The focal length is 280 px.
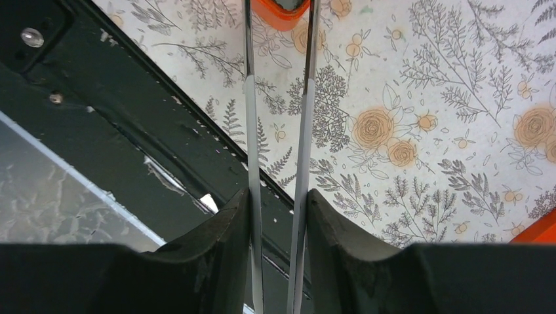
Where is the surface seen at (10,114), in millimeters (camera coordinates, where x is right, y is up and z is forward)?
(-244, 41, 254)

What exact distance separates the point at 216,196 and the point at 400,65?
0.22 metres

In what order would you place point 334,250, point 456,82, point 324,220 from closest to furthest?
1. point 334,250
2. point 324,220
3. point 456,82

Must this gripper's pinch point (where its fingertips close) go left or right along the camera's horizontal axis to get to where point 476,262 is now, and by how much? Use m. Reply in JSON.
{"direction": "right", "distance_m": 0.023}

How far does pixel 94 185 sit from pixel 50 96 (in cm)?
8.9

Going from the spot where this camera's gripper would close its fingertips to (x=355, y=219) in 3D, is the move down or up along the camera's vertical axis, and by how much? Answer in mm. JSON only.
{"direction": "down", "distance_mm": 46}

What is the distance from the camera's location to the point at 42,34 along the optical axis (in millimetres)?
236

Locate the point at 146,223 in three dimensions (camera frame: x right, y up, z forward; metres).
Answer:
(-0.138, -0.065, 0.290)

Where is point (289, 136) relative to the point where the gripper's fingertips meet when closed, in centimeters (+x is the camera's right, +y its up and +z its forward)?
(0.9, 4.2, 12.9)

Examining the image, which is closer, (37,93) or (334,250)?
(334,250)

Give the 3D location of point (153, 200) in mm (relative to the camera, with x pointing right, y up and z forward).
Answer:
(-128, -41, 284)

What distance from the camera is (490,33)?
10.33 inches

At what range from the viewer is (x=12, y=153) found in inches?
10.38

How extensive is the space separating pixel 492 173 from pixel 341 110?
0.18 metres

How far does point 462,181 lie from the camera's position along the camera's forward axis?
303 mm

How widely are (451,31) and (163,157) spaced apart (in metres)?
0.30

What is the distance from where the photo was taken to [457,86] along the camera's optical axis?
274 millimetres

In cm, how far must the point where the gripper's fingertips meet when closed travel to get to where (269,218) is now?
15.6

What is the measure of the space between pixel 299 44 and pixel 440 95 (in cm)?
14.7

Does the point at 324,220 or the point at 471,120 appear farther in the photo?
the point at 471,120

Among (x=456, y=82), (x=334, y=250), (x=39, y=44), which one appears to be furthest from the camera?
(x=456, y=82)

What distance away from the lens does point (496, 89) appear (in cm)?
27.7

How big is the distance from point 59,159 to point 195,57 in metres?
0.16

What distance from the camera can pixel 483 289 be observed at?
30 millimetres

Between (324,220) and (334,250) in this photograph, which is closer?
(334,250)

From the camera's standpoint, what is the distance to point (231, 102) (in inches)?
10.48

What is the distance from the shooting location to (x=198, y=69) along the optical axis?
256mm
